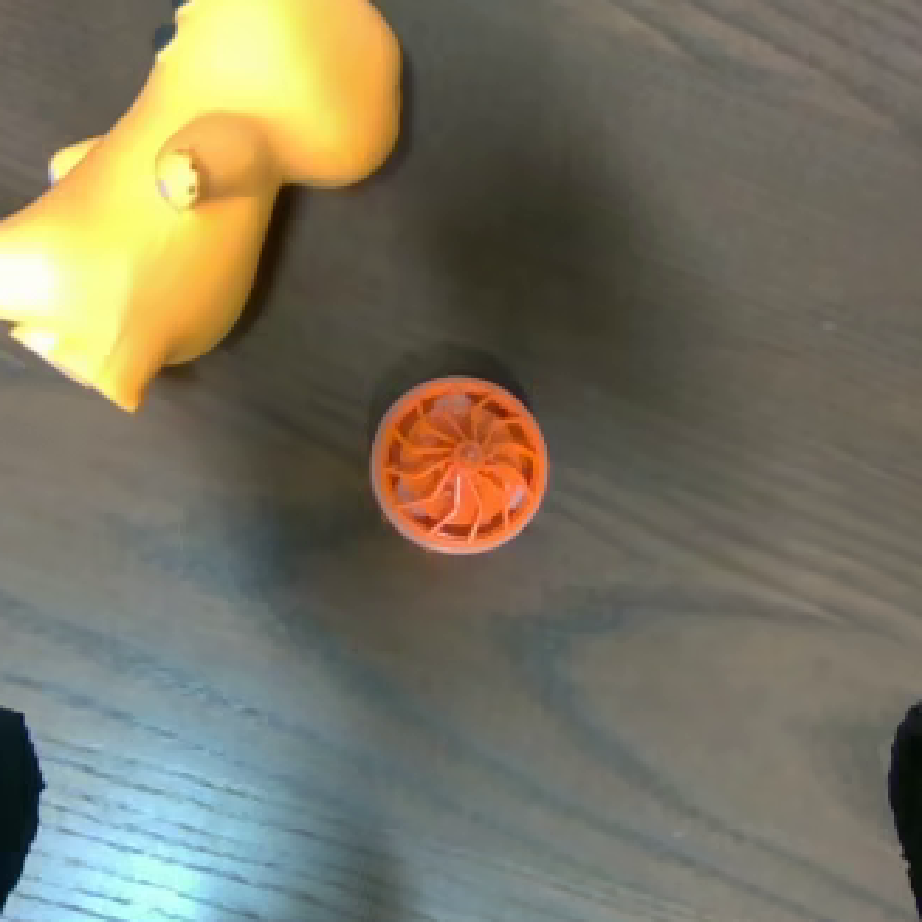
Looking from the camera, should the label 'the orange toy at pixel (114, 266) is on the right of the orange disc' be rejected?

Yes

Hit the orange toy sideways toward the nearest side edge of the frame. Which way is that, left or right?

Left

